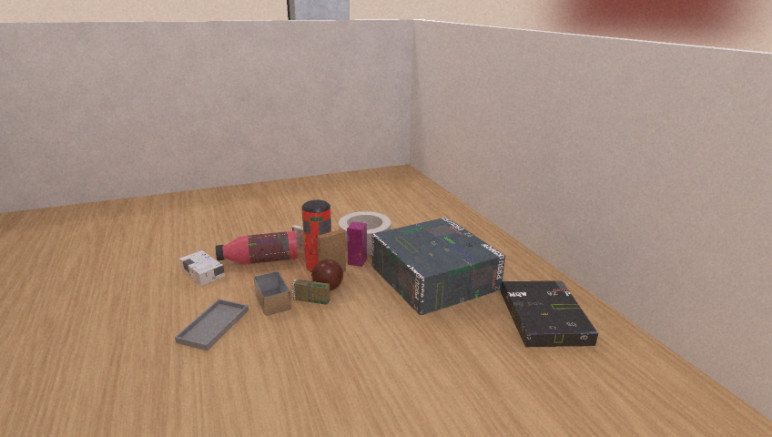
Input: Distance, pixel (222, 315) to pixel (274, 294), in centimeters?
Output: 10
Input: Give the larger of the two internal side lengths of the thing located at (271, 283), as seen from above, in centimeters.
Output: 7
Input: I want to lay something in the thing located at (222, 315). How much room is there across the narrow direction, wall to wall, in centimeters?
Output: 5
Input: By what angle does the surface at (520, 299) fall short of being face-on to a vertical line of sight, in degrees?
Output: 0
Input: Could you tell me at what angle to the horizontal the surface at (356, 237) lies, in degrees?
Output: 90
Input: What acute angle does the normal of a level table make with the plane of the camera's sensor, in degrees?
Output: 25
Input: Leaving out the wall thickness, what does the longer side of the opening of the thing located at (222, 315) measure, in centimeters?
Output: 10
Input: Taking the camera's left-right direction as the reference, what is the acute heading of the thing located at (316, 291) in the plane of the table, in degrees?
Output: 13
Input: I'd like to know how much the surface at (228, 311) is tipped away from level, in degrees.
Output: 0
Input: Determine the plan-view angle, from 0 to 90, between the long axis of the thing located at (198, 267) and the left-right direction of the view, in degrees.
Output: 44
